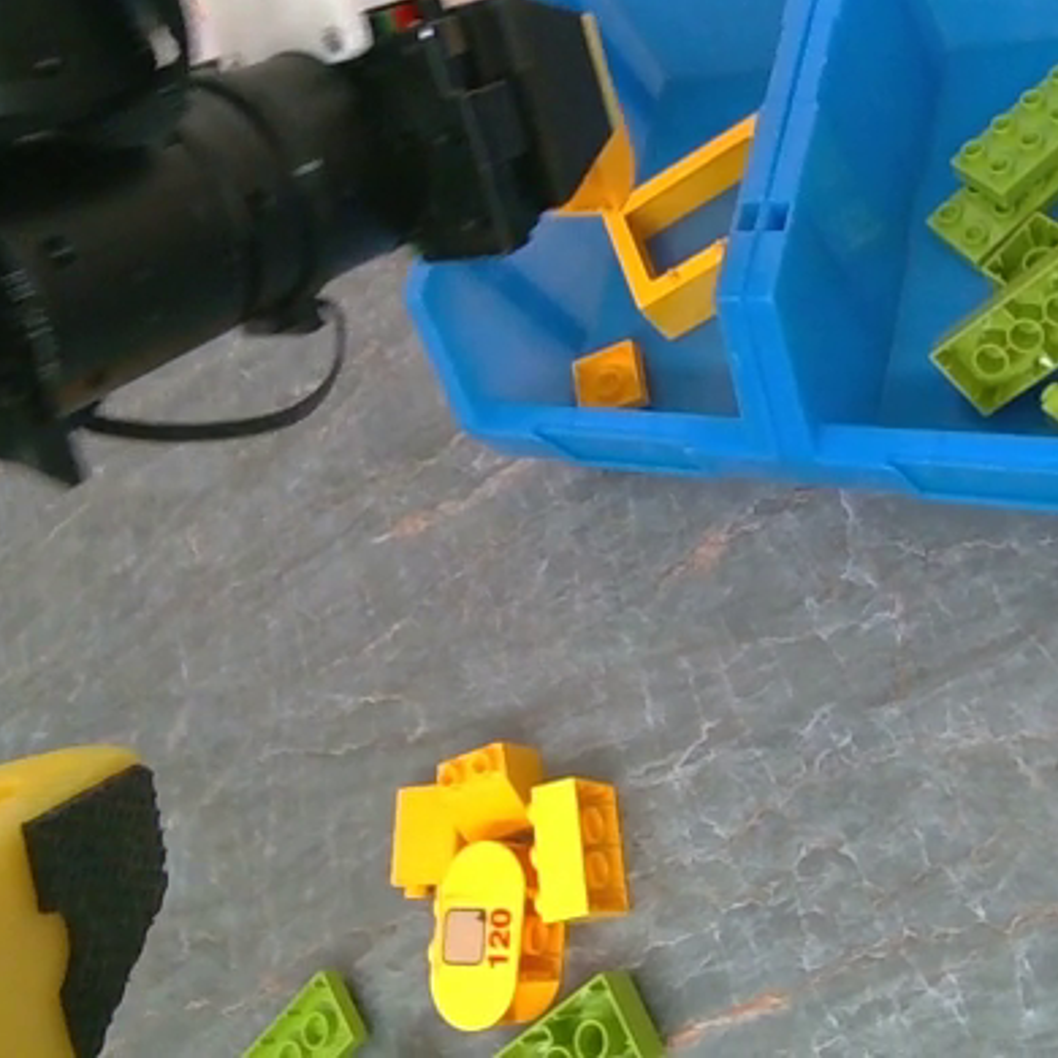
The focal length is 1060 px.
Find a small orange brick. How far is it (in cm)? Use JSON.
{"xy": [611, 378], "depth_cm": 48.5}
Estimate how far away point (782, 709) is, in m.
0.405
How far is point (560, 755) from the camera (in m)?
0.439
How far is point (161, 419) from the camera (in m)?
0.651
